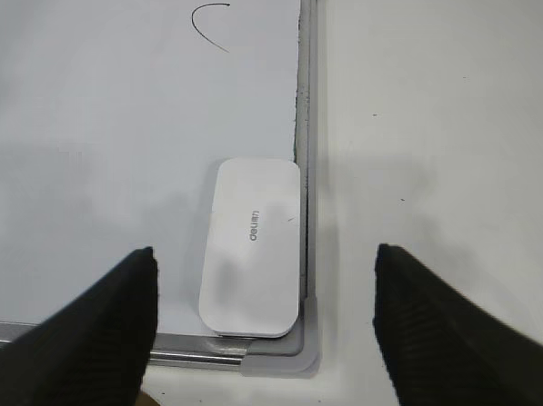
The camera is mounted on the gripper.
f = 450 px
Estimate depth: the spot at pixel (43, 1).
(a) 0.485 meters (b) 1.356 meters (c) 2.266 meters (d) 0.811 meters
(a)
How far is the white eraser at (251, 245) from me, looking through this camera?
(a) 0.292 meters (b) 0.974 meters (c) 0.652 meters (d) 0.437 meters
(a)
Say the depth of the spot at pixel (238, 154).
(a) 0.372 meters (b) 0.214 meters (c) 0.123 meters
(a)
